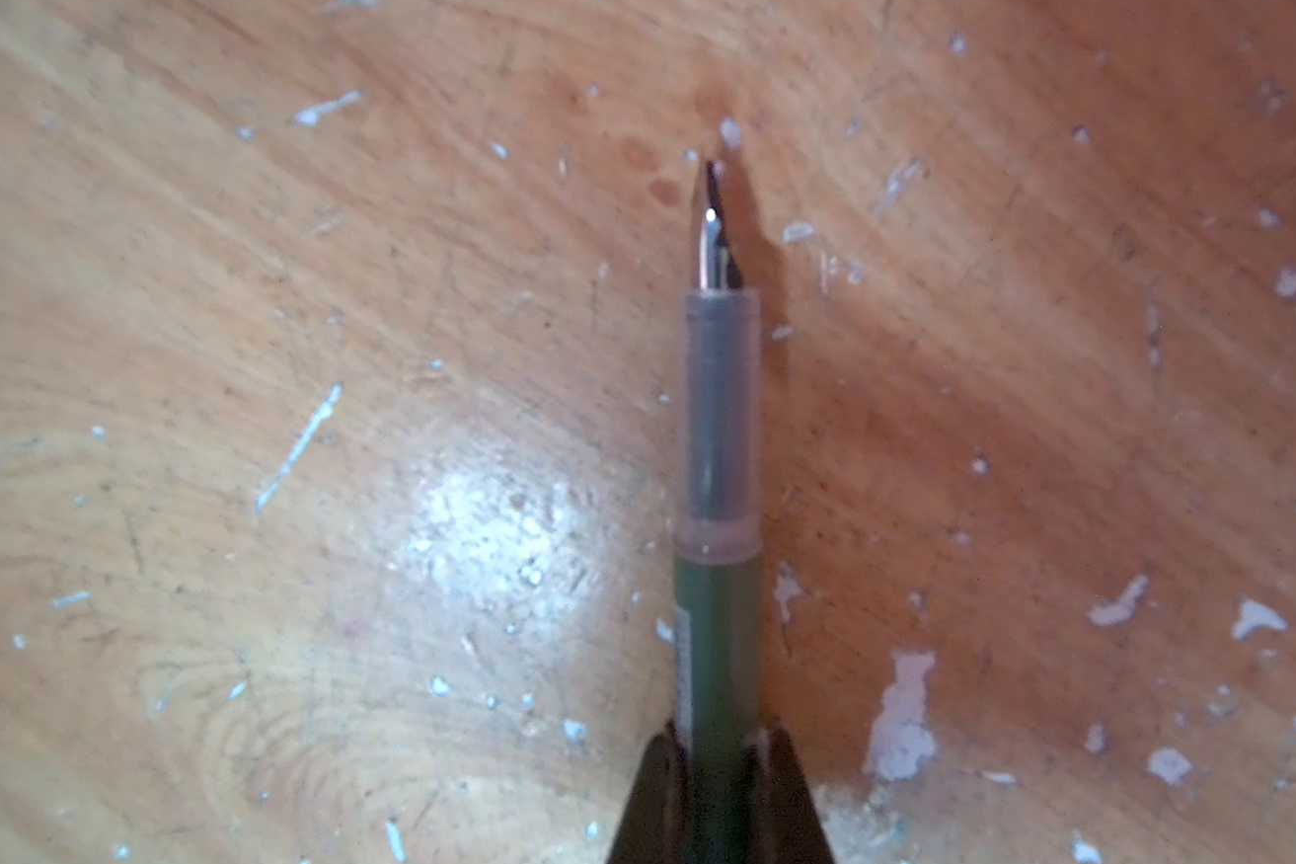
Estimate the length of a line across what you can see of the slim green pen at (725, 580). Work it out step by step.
Real span ≈ 1.1 cm
Endpoints: (674, 580), (759, 580)
Span in the image = 759 − 674 = 85 px
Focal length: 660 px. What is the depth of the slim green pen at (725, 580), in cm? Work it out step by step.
Distance from the camera = focal length × real span / span in the image = 660 × 1.1 / 85 = 8.5 cm
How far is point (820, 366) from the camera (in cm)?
8.8
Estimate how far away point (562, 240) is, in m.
0.09
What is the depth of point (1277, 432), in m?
0.09
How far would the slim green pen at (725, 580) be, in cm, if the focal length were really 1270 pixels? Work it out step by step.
Distance from the camera = focal length × real span / span in the image = 1270 × 1.1 / 85 = 16.4 cm
